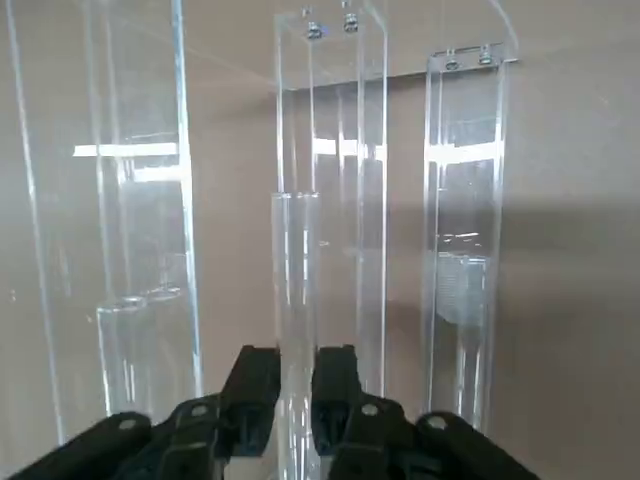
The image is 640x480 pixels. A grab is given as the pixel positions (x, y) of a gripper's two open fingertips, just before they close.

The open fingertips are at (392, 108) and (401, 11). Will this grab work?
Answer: No

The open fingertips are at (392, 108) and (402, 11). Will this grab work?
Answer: No

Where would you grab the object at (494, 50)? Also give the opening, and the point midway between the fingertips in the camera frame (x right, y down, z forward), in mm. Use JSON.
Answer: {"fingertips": [[462, 89], [464, 29]], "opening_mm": 36, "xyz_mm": [88, -116, 242]}

